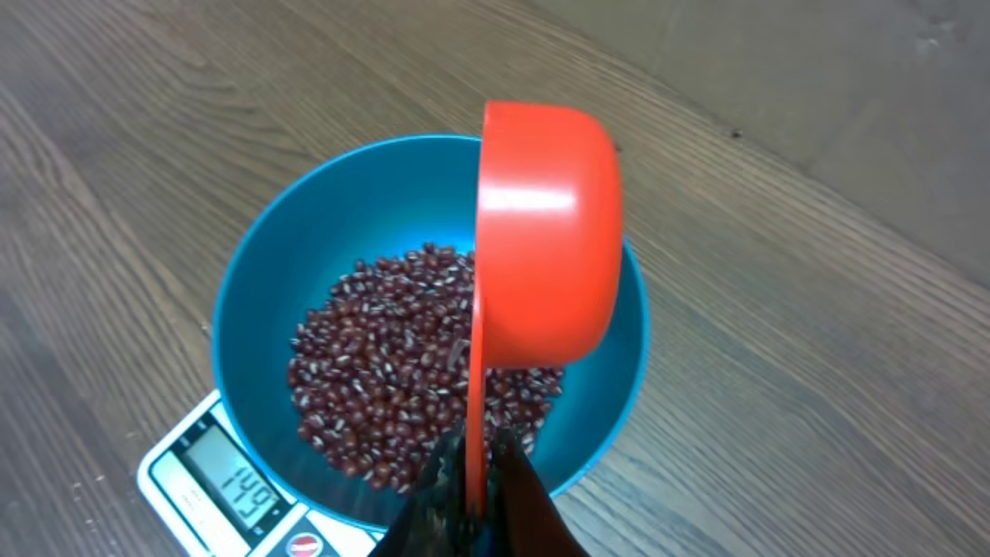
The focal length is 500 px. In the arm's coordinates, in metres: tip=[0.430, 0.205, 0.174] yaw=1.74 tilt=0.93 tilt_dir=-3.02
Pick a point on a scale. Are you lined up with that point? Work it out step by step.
Scale: pixel (232, 515)
Going straight down, the gripper lands at: (465, 515)
Gap right in the image ≈ -0.109 m
Gap up in the image ≈ -0.003 m
Image right, in the arm's axes = (cos(yaw), sin(yaw)) = (cos(1.74), sin(1.74)) = (-0.168, 0.986)
Image up, in the arm's axes = (-sin(yaw), cos(yaw)) = (-0.986, -0.168)
Move = gap right × image right + gap up × image up = -0.109 × (-0.168, 0.986) + (-0.003) × (-0.986, -0.168) = (0.021, -0.107) m
Goal = tip + move = (0.430, 0.205) + (0.021, -0.107) = (0.451, 0.098) m
Distance to move = √(0.021² + (-0.107)²) = 0.109 m
Lined up (within 0.02 m)? 0.109 ≥ 0.02, so no
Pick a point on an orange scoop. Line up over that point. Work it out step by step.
Orange scoop: pixel (548, 231)
Going straight down, the gripper lands at: (465, 515)
Gap right in the image ≈ 0.010 m
Gap up in the image ≈ 0.038 m
Image right, in the arm's axes = (cos(yaw), sin(yaw)) = (cos(1.74), sin(1.74)) = (-0.168, 0.986)
Image up, in the arm's axes = (-sin(yaw), cos(yaw)) = (-0.986, -0.168)
Move = gap right × image right + gap up × image up = 0.010 × (-0.168, 0.986) + 0.038 × (-0.986, -0.168) = (-0.039, 0.003) m
Goal = tip + move = (0.430, 0.205) + (-0.039, 0.003) = (0.391, 0.208) m
Distance to move = √((-0.039)² + 0.003²) = 0.039 m
Lined up to begin with (within 0.02 m)? 0.039 ≥ 0.02, so no
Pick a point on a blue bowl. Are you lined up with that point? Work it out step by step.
Blue bowl: pixel (387, 200)
Going straight down, the gripper lands at: (465, 515)
Gap right in the image ≈ -0.045 m
Gap up in the image ≈ 0.139 m
Image right, in the arm's axes = (cos(yaw), sin(yaw)) = (cos(1.74), sin(1.74)) = (-0.168, 0.986)
Image up, in the arm's axes = (-sin(yaw), cos(yaw)) = (-0.986, -0.168)
Move = gap right × image right + gap up × image up = -0.045 × (-0.168, 0.986) + 0.139 × (-0.986, -0.168) = (-0.129, -0.068) m
Goal = tip + move = (0.430, 0.205) + (-0.129, -0.068) = (0.301, 0.137) m
Distance to move = √((-0.129)² + (-0.068)²) = 0.146 m
Lined up (within 0.02 m)? 0.146 ≥ 0.02, so no
